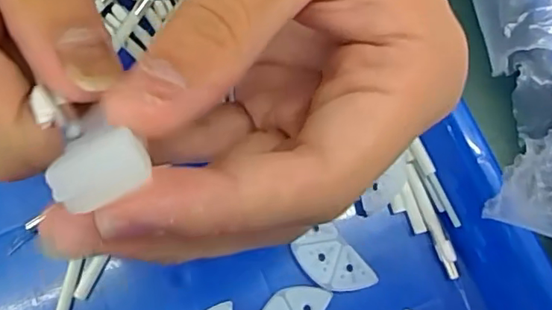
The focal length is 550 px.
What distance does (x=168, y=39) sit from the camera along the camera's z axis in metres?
0.111

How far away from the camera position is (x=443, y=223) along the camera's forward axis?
228 millimetres

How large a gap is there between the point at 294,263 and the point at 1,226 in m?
0.120

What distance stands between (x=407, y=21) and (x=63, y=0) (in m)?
0.079

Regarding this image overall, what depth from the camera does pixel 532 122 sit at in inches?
8.09

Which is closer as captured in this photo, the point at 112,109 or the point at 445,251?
the point at 112,109

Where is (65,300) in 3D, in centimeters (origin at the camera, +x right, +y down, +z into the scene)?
(-8.3, 5.7, 21.0)

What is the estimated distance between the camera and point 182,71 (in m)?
0.108

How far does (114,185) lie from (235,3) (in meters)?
0.047

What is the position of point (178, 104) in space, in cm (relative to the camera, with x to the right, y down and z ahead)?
(-1.9, -1.0, 10.4)

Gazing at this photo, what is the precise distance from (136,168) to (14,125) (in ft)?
0.128

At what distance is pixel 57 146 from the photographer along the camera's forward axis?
0.116 m

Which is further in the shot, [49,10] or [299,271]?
[299,271]

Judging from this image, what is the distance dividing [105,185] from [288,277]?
137mm

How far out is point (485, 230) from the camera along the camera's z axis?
0.715ft

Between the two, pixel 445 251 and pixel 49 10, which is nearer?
pixel 49 10

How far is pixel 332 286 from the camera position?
0.218 m

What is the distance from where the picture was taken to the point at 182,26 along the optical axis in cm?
11.1

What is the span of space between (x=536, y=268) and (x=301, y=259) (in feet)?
0.274

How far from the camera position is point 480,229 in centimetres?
22.0

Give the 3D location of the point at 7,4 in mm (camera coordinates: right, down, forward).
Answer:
(-60, -34, 117)
